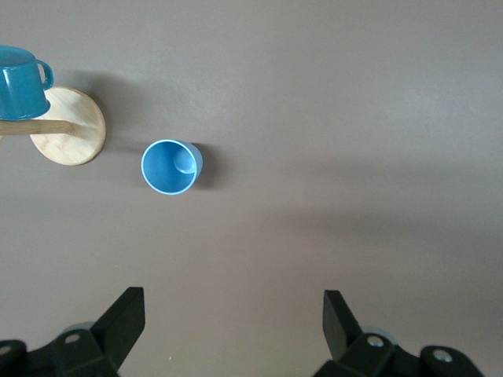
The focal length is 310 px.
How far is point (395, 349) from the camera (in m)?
0.104
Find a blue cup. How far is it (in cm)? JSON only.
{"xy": [23, 101], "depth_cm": 38.5}
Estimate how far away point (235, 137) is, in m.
0.517
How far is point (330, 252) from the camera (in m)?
0.555
